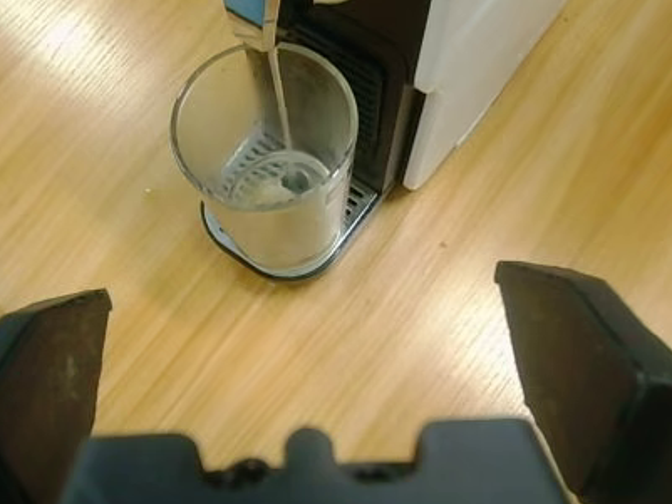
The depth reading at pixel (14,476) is 70 millimetres.
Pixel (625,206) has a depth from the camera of 308 millimetres.
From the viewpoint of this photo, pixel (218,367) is 271 millimetres away.
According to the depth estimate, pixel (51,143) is 319 millimetres from the camera.
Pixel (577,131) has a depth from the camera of 326 millimetres.
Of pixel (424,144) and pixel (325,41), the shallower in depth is pixel (325,41).
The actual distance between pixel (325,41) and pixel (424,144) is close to 73 millimetres.
